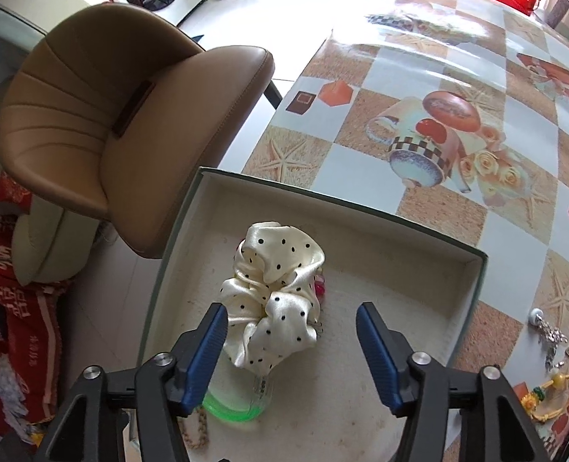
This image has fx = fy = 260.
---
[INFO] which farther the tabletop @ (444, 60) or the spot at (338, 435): the tabletop @ (444, 60)
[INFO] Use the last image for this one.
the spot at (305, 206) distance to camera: 17.7 cm
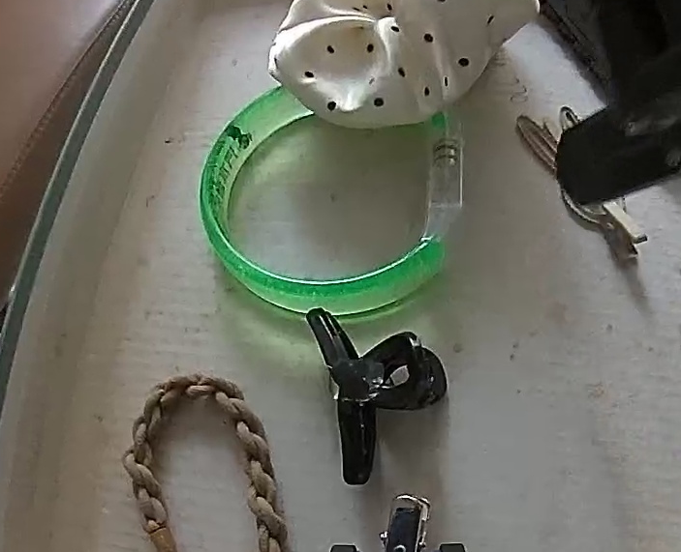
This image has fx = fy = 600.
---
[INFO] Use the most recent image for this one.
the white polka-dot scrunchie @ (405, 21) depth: 14.7 cm
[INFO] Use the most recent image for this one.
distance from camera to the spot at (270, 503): 13.7 cm
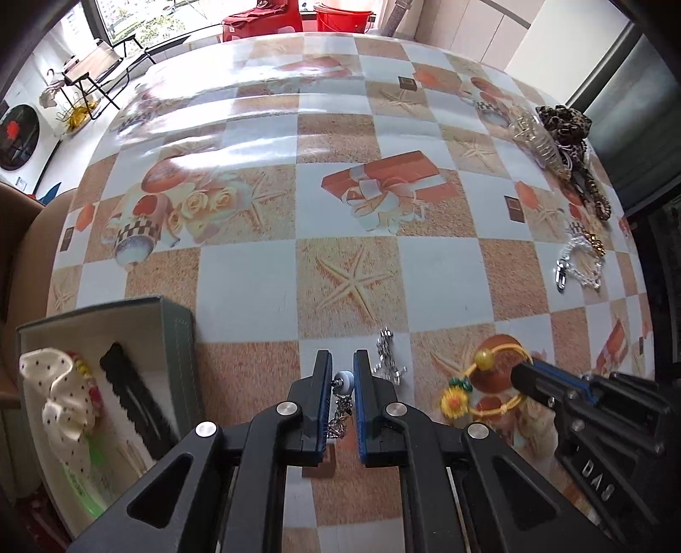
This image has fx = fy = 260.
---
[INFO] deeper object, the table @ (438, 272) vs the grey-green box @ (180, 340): the table
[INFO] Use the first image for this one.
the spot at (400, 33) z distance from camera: 19.6 cm
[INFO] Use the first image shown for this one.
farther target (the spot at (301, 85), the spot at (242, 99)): the spot at (242, 99)
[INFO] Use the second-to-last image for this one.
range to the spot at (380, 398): 13.4 cm
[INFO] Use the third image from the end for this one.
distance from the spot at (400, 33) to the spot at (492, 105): 12.3 cm
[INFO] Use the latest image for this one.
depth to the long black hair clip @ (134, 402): 11.7 cm
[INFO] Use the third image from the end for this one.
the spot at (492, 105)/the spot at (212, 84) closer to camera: the spot at (492, 105)
